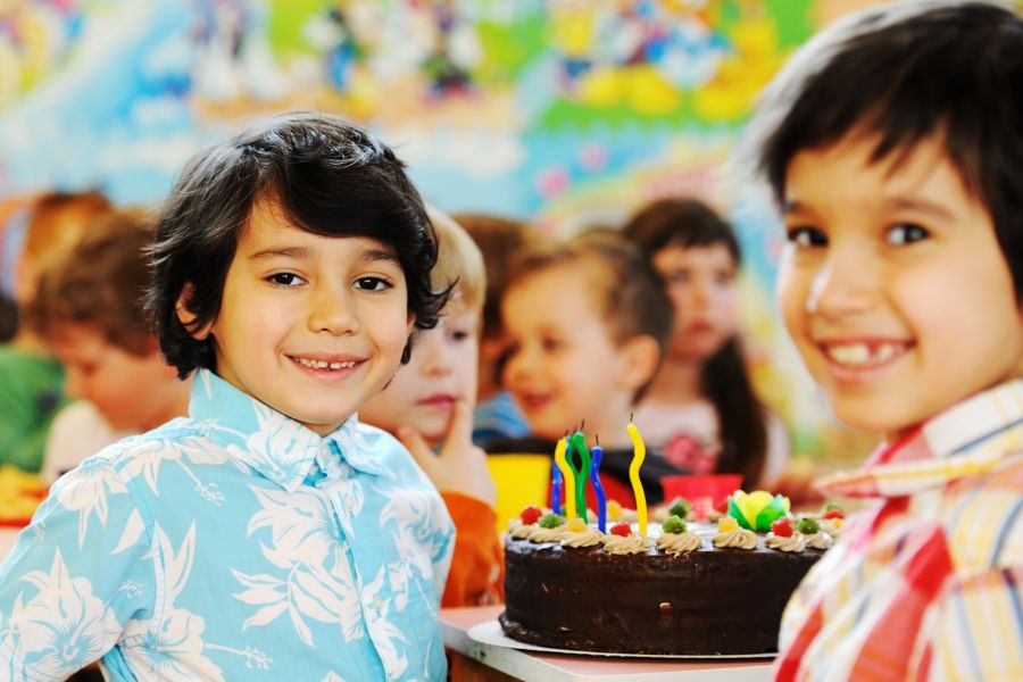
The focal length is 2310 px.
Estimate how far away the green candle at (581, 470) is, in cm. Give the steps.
Endpoints: (576, 431), (586, 521)
Actual size ≈ 5.3 cm
Size in the image = sqrt((586 - 576)^2 + (521 - 431)^2) = 91 px
Depth = focal length * actual size / size in the image = 2310 * 5.3 / 91 = 134.5 cm
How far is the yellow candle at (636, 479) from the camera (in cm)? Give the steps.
Endpoints: (635, 425), (642, 535)
Actual size ≈ 6.3 cm
Size in the image = sqrt((642 - 635)^2 + (535 - 425)^2) = 110 px
Depth = focal length * actual size / size in the image = 2310 * 6.3 / 110 = 132.3 cm
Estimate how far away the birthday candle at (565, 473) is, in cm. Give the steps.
Endpoints: (559, 439), (573, 519)
Actual size ≈ 4.7 cm
Size in the image = sqrt((573 - 559)^2 + (519 - 439)^2) = 81 px
Depth = focal length * actual size / size in the image = 2310 * 4.7 / 81 = 134.0 cm
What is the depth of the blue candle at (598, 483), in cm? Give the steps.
Endpoints: (594, 445), (601, 532)
Actual size ≈ 5.0 cm
Size in the image = sqrt((601 - 594)^2 + (532 - 445)^2) = 87 px
Depth = focal length * actual size / size in the image = 2310 * 5.0 / 87 = 132.8 cm
